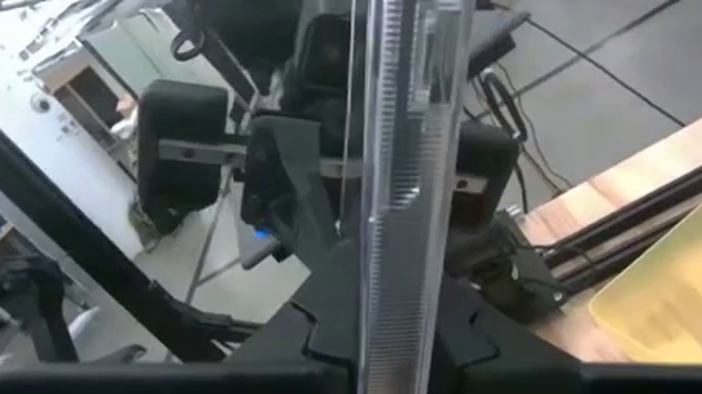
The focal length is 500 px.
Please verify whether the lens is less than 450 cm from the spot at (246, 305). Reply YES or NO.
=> YES
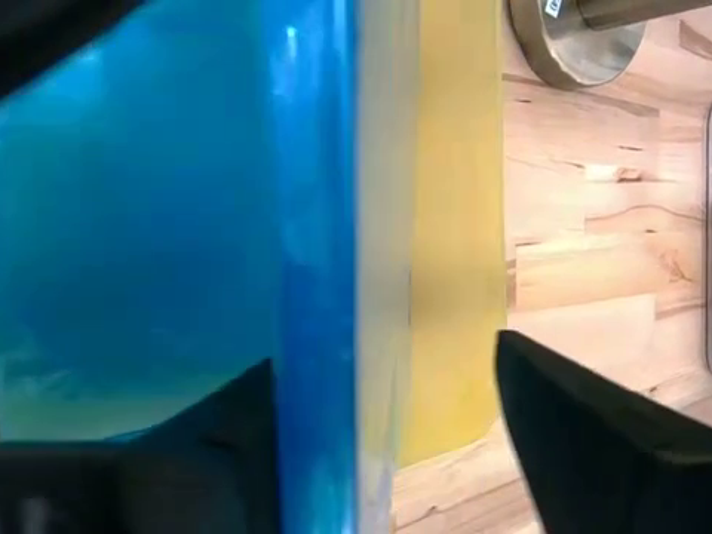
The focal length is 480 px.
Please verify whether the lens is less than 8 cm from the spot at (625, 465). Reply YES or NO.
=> YES
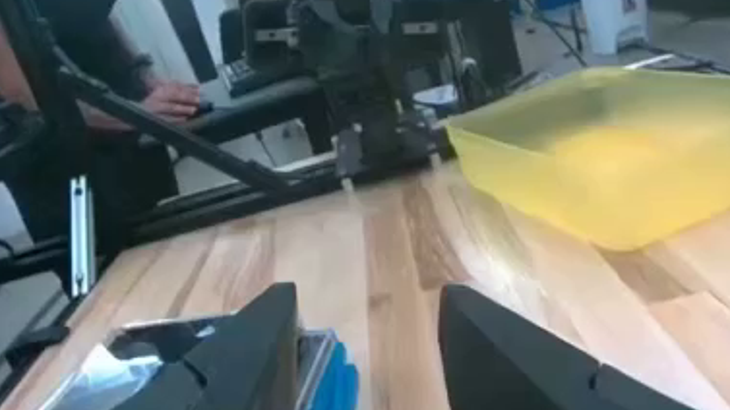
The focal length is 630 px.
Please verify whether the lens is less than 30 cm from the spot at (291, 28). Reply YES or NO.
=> NO
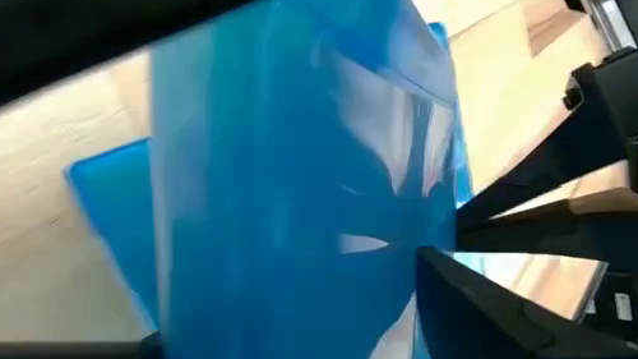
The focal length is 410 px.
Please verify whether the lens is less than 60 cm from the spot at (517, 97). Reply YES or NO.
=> YES
